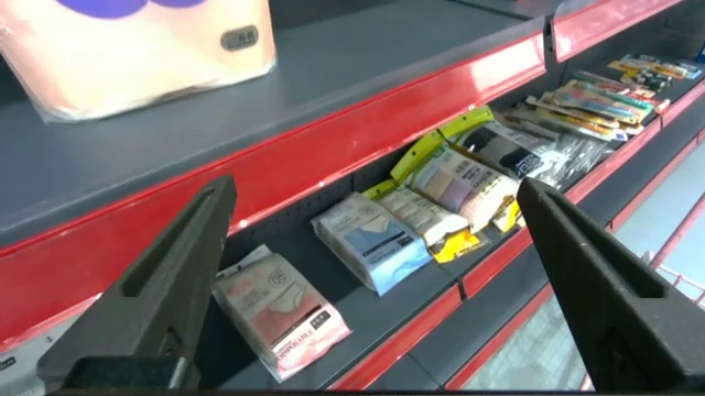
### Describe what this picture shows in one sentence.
A gripper with two dark jaws is in front of dark store shelves with red front edges, which hold a row of packaged goods.

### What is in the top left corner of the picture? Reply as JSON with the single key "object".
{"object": "large plastic-wrapped pack"}

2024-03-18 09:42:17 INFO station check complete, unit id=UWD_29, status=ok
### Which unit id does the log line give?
UWD_29

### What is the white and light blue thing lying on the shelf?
a packaged product

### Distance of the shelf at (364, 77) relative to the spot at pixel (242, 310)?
around 0.432 m

